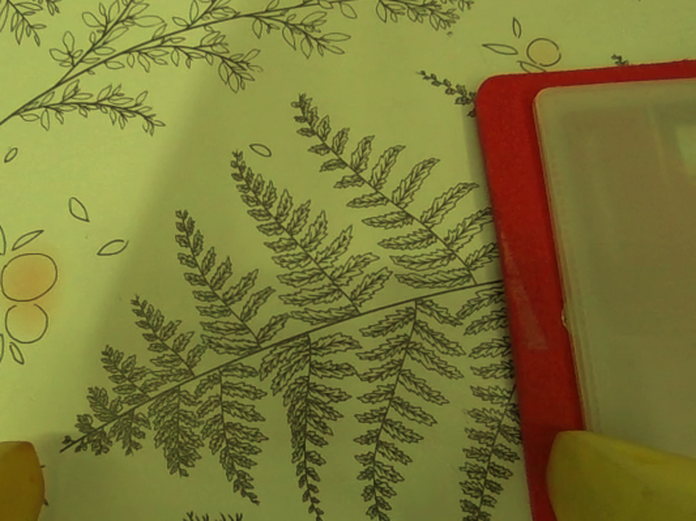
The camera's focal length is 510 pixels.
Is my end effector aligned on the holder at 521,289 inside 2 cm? No.
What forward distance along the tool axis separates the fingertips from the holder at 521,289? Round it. About 2 cm.
